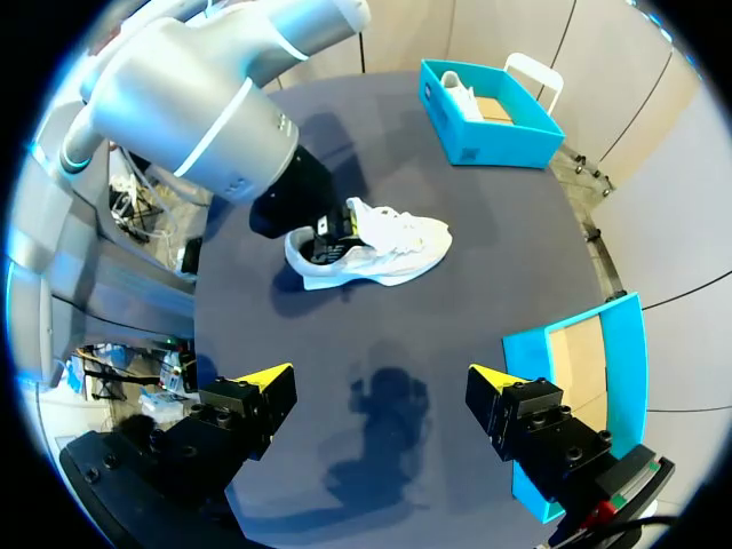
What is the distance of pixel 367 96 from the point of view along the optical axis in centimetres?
62.2

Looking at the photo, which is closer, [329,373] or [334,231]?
[334,231]

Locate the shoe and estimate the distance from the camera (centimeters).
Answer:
(384, 252), 36.9 centimeters

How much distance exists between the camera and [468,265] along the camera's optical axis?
1.466ft

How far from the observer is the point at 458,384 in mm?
385

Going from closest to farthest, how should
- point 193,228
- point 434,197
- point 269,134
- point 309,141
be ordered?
point 269,134, point 434,197, point 309,141, point 193,228

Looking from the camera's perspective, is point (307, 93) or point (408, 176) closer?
point (408, 176)

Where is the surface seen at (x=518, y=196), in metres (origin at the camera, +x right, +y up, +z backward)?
(0.333, 0.208, -0.495)

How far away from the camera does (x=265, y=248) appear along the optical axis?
468 mm

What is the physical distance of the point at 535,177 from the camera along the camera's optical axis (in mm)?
514

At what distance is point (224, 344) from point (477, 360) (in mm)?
499

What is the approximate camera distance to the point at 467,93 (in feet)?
1.550

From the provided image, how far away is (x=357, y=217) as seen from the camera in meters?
0.302

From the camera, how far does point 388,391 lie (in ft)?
1.266

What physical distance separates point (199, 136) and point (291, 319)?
36.6cm

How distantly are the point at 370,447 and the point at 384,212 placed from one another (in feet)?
1.333

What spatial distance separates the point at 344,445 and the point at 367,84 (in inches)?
41.35

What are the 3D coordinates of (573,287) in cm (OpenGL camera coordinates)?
(44.1, -1.4, -42.7)
